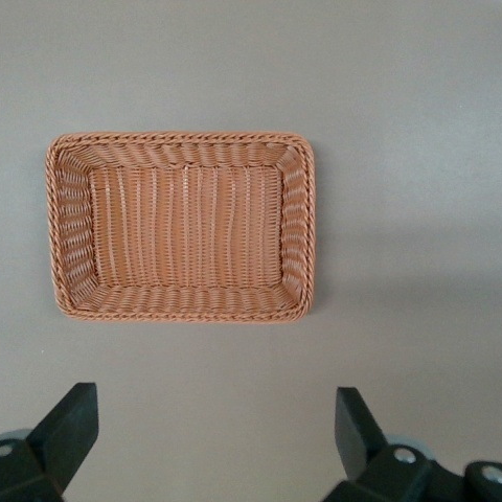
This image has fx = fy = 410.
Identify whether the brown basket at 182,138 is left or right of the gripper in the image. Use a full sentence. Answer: The brown basket at 182,138 is positioned to the gripper's left.
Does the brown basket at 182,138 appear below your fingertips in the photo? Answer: No.
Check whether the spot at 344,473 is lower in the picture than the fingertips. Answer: Yes.
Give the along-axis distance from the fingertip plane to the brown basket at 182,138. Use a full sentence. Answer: Only counting the approach direction, the brown basket at 182,138 is forward of the fingertip plane by 36.6 cm.
